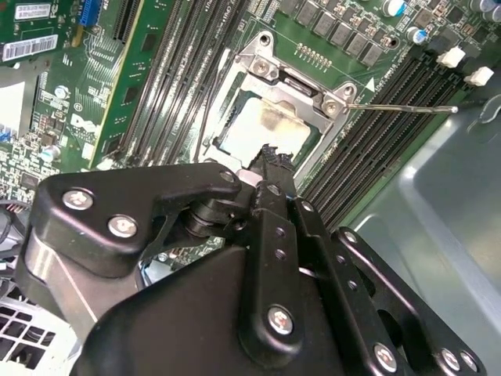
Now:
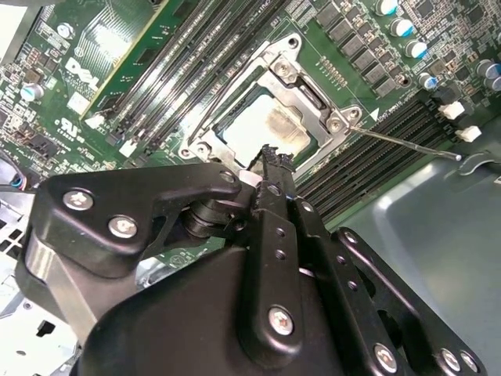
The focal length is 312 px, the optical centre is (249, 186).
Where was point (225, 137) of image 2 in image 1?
[226, 148]
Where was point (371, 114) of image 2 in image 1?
[367, 86]
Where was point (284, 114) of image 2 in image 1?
[276, 111]
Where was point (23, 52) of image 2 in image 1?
[34, 120]
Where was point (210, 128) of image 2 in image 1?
[211, 144]
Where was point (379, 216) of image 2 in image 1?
[406, 188]
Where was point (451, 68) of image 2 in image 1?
[440, 13]
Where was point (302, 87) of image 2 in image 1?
[286, 80]
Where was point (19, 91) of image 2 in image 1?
[40, 155]
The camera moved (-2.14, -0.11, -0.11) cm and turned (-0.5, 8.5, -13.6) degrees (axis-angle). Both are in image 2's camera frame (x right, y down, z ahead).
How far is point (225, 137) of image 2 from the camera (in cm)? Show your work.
Match in image 1: (226, 148)
Lens distortion: small
Without the rotation = (226, 148) rotated by (0.5, -8.5, 13.6) degrees = (189, 134)
Shift in x = 189 − 225 = -36 px
Pixels from centre = 189 − 249 = -60 px
Depth = (focal length × move right − pixels from centre × move ahead) ÷ shift = (312 × (-2.14) − (-60) × (-0.11)) ÷ (-36) = (-667.68 − 6.6) ÷ (-36) = -674.28 ÷ (-36) = 18.7 cm
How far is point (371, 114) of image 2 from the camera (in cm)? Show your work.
Match in image 1: (367, 86)
Lens distortion: small
Without the rotation = (367, 86) rotated by (0.5, -8.5, 13.6) degrees = (336, 112)
Shift in x = 336 − 371 = -35 px
Pixels from centre = 336 − 249 = 87 px
Depth = (focal length × move right − pixels from centre × move ahead) ÷ shift = (312 × (-2.14) − 87 × (-0.11)) ÷ (-35) = (-667.68 − (-9.57)) ÷ (-35) = -658.11 ÷ (-35) = 18.8 cm
